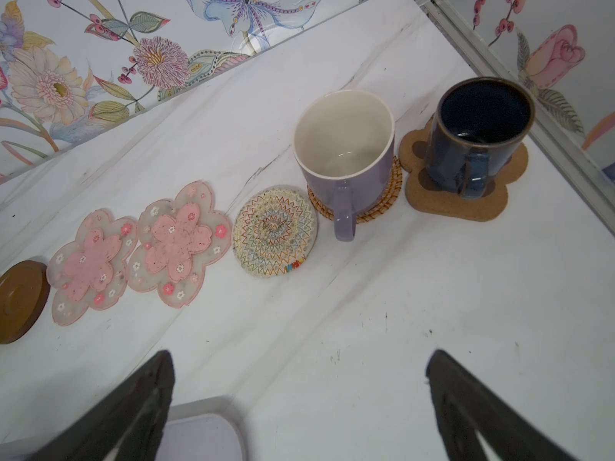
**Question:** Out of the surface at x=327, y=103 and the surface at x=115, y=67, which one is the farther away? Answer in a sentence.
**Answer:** Between the surface at x=327, y=103 and the surface at x=115, y=67, the more distant from the lens is the surface at x=115, y=67.

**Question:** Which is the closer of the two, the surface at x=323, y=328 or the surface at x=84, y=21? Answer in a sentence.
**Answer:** Of the surface at x=323, y=328 and the surface at x=84, y=21, nearest the camera position is the surface at x=323, y=328.

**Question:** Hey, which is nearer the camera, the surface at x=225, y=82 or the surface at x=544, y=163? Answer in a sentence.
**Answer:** Looking at the surface at x=225, y=82 and the surface at x=544, y=163, the camera sits closer to the surface at x=544, y=163.

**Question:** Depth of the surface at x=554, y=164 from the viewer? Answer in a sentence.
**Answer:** Along the camera's viewing axis, the surface at x=554, y=164 is 10.1 in out.

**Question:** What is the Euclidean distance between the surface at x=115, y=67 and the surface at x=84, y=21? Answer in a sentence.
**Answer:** Going straight from the surface at x=115, y=67 to the surface at x=84, y=21 covers 2.6 in.

